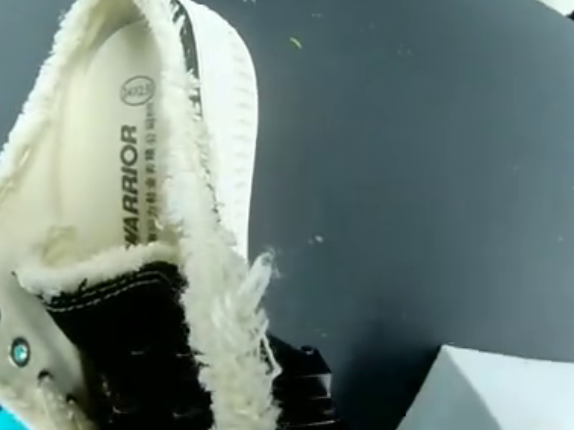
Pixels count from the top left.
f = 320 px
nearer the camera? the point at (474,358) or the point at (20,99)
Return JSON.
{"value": "point at (474,358)"}

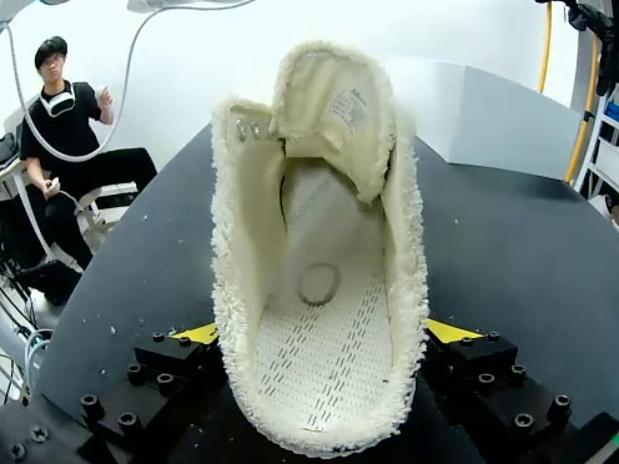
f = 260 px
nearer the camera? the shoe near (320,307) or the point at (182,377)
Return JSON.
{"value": "point at (182,377)"}

